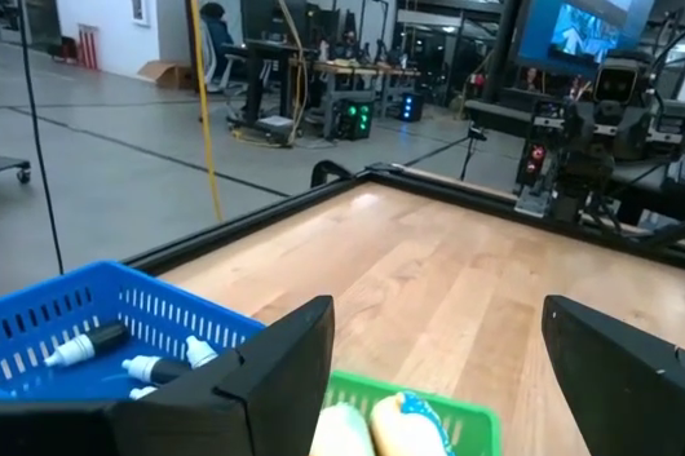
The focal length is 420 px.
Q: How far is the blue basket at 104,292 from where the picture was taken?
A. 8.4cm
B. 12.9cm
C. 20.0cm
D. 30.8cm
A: D
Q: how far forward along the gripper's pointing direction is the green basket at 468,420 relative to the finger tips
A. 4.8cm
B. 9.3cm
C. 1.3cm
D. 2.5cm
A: B
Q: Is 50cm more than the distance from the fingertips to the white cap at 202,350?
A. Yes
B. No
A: A
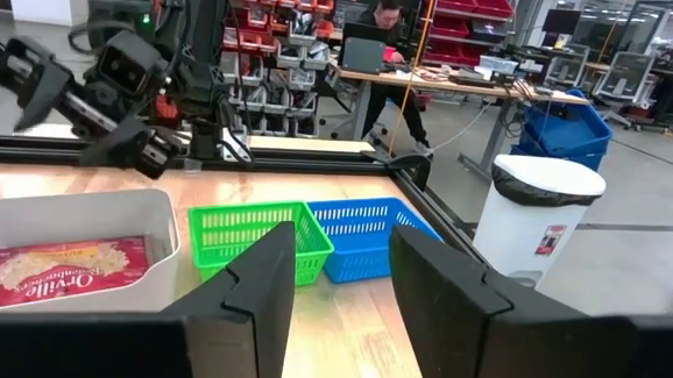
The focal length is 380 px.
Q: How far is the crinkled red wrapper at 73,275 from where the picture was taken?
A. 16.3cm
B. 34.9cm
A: B
